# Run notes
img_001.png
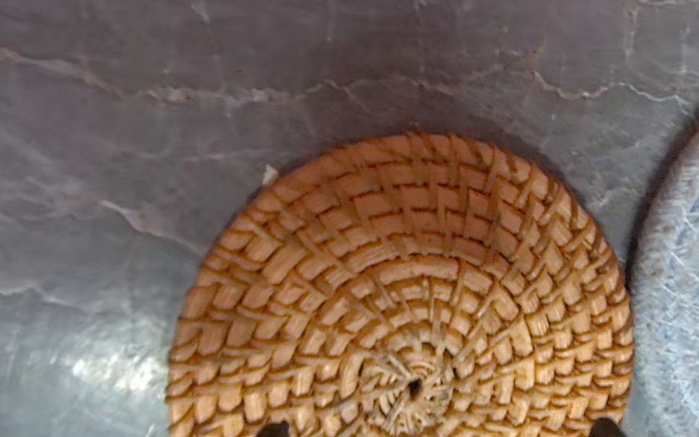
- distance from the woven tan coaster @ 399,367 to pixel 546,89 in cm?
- Straight line: 7.0 cm.
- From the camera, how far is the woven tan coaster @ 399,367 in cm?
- The camera is 12.6 cm from the woven tan coaster @ 399,367.
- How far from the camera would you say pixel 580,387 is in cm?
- 12.9 cm from the camera.
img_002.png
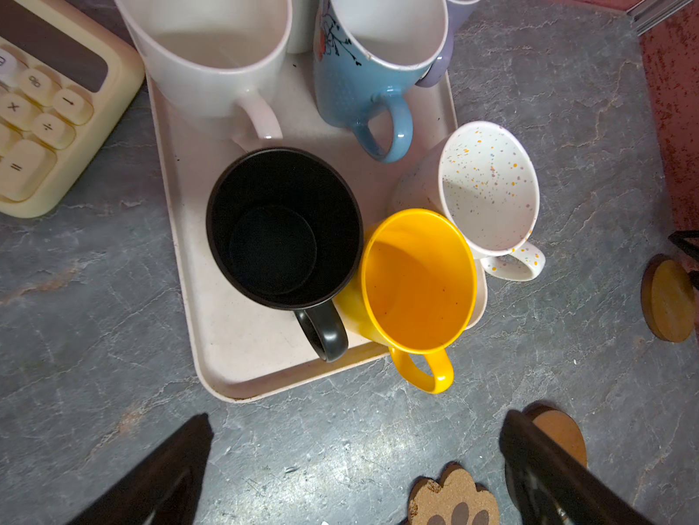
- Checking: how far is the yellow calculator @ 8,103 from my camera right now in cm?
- Around 18.2 cm.
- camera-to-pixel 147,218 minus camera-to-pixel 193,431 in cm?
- By about 13.5 cm.
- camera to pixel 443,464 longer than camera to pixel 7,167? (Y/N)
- Y
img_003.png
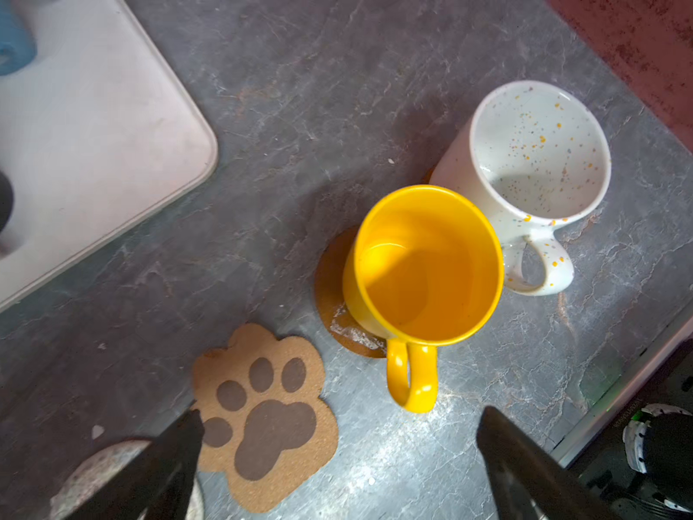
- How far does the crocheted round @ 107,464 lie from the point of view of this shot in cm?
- About 21.3 cm from the camera.
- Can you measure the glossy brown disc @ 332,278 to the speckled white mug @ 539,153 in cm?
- Around 18.4 cm, point to point.
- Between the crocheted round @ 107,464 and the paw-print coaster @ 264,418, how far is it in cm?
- Somewhere around 11.6 cm.
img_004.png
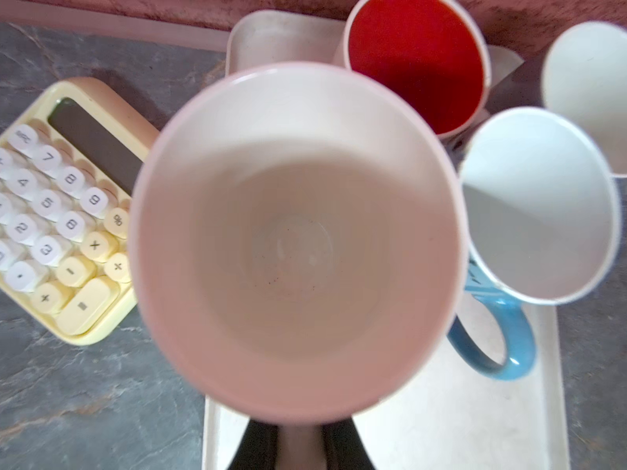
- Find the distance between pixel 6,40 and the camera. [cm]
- Pixel 6,40 sits about 18.1 cm away.
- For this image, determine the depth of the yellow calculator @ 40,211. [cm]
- Roughly 15.3 cm from the viewpoint.
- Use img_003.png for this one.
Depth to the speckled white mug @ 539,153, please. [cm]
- It's 22.5 cm away.
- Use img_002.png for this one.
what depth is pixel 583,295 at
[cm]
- Pixel 583,295 sits about 36.6 cm away.
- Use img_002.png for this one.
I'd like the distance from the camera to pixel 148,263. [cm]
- 22.0 cm, roughly.
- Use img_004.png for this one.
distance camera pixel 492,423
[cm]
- Estimated at 21.7 cm.
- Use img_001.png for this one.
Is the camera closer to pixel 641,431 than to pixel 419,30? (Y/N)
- N
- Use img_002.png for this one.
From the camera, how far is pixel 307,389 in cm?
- The depth is 25.0 cm.
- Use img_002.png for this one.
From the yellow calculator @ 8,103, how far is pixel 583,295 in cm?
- Around 54.9 cm, point to point.
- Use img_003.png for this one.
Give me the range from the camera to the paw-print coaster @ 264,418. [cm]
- Roughly 22.9 cm from the viewpoint.
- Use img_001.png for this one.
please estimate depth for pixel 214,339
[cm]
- About 12.2 cm.
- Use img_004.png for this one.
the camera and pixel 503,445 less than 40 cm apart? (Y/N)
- Y
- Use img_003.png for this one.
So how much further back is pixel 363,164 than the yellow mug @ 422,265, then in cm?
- Roughly 4.4 cm.
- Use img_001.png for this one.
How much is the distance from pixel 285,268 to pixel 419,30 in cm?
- Just about 5.6 cm.
